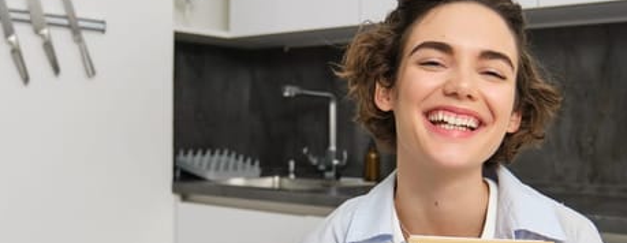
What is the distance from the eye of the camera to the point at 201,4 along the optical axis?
2.87m

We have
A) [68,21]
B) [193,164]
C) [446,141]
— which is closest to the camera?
[446,141]

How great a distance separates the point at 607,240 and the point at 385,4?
3.08ft

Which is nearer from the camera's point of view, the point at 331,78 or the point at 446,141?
the point at 446,141

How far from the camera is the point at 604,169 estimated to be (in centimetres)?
218

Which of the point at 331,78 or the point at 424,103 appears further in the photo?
the point at 331,78

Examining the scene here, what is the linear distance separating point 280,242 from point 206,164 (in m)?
0.63

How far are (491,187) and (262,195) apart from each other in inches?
45.3

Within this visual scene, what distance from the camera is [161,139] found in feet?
7.90

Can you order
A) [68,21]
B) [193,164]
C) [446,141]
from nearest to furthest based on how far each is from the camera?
[446,141]
[68,21]
[193,164]

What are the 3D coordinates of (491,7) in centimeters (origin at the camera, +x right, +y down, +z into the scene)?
(25, -16, 108)

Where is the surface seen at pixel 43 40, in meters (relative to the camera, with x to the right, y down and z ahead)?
(-0.75, -0.22, 2.11)

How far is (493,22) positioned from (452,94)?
0.13 meters

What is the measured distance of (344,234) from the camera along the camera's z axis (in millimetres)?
1078

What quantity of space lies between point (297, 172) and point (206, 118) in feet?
1.32

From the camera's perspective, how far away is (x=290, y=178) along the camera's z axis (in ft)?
9.17

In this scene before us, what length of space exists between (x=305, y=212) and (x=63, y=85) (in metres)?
0.77

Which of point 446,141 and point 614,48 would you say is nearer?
point 446,141

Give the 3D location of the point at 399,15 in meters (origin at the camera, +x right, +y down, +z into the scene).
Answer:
(0.13, -0.16, 1.15)

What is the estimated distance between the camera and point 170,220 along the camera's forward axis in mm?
2452

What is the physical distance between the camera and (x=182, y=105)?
111 inches

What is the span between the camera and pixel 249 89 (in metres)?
3.03

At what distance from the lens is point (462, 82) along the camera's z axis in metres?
1.00
